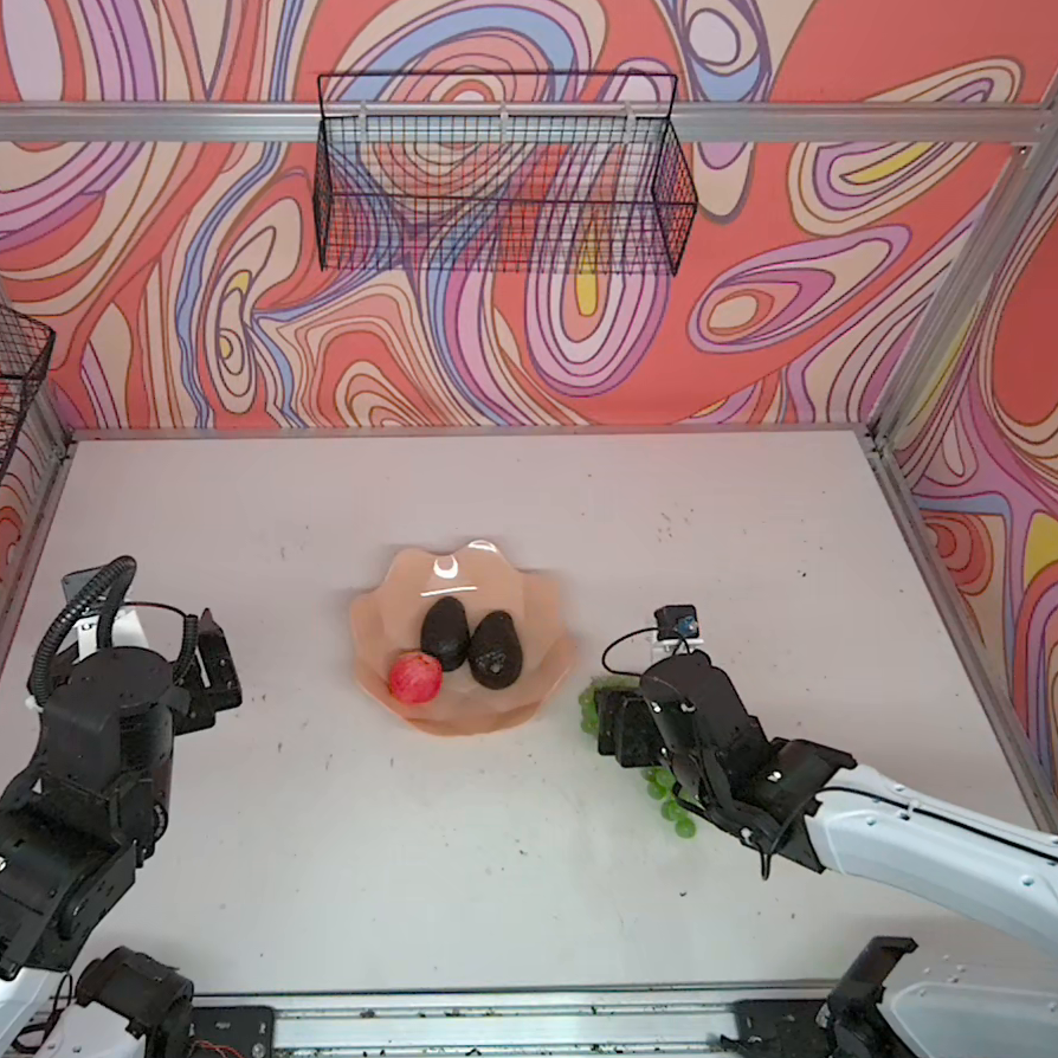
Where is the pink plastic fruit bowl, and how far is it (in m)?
(469, 638), 0.975 m
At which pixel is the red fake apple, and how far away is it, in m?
(414, 677), 0.917 m
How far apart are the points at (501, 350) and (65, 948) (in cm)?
89.8
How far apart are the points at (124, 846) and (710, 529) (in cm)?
84.5
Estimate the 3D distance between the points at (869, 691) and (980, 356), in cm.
44.9
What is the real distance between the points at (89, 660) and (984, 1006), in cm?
61.1
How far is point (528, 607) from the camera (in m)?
1.018
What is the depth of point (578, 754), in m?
0.932
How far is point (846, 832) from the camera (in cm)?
57.1
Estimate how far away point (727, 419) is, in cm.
128.2
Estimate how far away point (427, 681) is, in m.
0.919
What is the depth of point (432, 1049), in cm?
76.2
